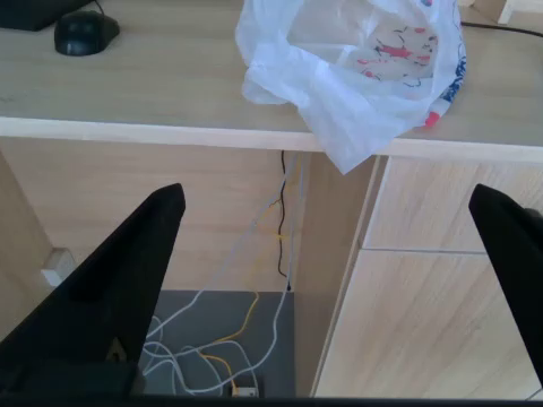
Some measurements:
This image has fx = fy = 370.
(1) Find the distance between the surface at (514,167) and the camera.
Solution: Looks like 315 mm.
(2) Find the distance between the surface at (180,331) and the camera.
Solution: Looks like 1090 mm.
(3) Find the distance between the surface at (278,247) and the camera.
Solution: Looks like 1017 mm.
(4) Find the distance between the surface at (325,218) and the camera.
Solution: Looks like 596 mm.
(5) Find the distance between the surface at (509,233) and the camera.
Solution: Looks like 104 mm.
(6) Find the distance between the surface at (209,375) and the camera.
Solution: Looks like 1006 mm.
